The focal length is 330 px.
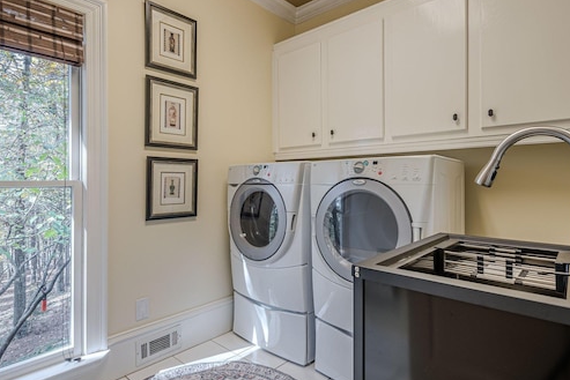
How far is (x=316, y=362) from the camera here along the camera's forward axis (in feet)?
6.40

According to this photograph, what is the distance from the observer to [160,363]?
203 cm

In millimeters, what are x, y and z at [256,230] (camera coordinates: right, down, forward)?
(-203, 278, 2279)

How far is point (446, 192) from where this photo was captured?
5.38 feet

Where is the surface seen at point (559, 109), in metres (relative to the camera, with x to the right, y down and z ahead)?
(1.25, -0.37, 1.47)

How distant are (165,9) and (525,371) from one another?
92.5 inches

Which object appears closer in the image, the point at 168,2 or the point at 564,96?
the point at 564,96

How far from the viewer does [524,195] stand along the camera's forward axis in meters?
1.82

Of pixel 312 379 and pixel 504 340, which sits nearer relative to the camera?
pixel 504 340

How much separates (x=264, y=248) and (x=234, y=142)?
84cm

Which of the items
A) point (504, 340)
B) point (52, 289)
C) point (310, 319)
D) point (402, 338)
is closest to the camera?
point (504, 340)

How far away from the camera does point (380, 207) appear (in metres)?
1.76

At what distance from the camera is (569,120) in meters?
1.46

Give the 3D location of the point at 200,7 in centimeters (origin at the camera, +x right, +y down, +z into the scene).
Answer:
(-59, -127, 221)

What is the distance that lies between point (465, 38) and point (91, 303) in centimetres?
244

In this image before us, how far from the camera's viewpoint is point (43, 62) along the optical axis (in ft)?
5.29

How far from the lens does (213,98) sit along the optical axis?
7.54 ft

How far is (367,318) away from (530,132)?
2.17 ft

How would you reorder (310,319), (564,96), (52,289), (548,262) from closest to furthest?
(548,262)
(564,96)
(52,289)
(310,319)

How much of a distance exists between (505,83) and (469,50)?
259mm

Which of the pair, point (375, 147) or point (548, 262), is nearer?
point (548, 262)

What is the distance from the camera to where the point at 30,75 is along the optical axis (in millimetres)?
1581

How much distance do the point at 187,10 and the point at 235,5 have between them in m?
0.45
